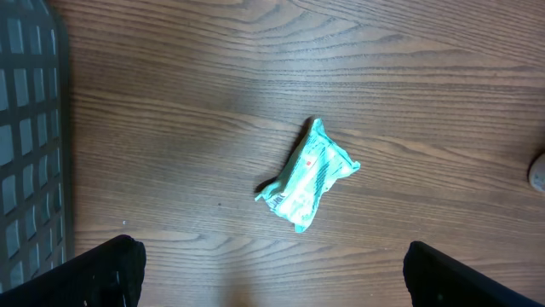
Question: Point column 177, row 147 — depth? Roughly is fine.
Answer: 32 cm.

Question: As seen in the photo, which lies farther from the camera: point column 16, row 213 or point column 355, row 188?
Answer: Point column 355, row 188.

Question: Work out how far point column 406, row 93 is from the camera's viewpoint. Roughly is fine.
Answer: 34 cm.

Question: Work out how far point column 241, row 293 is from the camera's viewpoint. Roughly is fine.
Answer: 39 cm.

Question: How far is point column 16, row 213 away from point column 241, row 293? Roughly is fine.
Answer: 28 cm.

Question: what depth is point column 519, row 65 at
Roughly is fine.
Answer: 34 cm.

